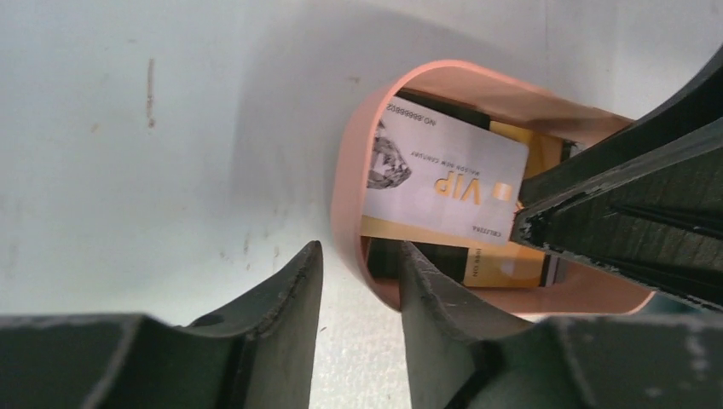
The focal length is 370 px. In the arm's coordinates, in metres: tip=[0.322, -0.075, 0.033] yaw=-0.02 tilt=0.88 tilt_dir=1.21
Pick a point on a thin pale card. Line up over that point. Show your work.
Thin pale card: at (448, 166)
Going straight down, the gripper lands at: (340, 240)
Error right in the picture ≈ 0.048 m
Error up in the picture ≈ 0.035 m
Picture right, in the arm's axes = (cos(yaw), sin(yaw)) = (cos(-0.02), sin(-0.02)) = (1.000, -0.020)
Picture up, in the arm's axes = (-sin(yaw), cos(yaw)) = (0.020, 1.000)
Move = error right × picture right + error up × picture up = 0.048 × (1.000, -0.020) + 0.035 × (0.020, 1.000) = (0.049, 0.034) m
New position = tip + move = (0.322, -0.075) + (0.049, 0.034) = (0.371, -0.041) m
Length of the move = √(0.049² + 0.034²) = 0.060 m
Lined up before moving (within 0.02 m)? 0.060 ≥ 0.02, so no
